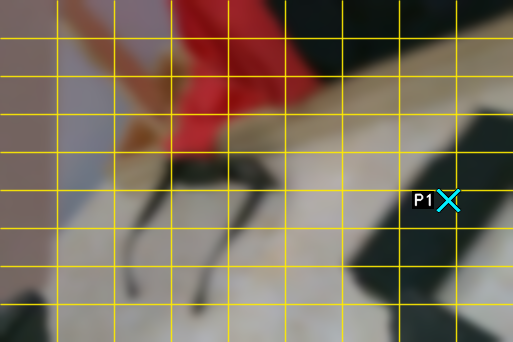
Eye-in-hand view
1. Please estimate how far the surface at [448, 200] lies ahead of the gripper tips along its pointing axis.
around 20.5 cm
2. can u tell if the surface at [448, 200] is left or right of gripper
right
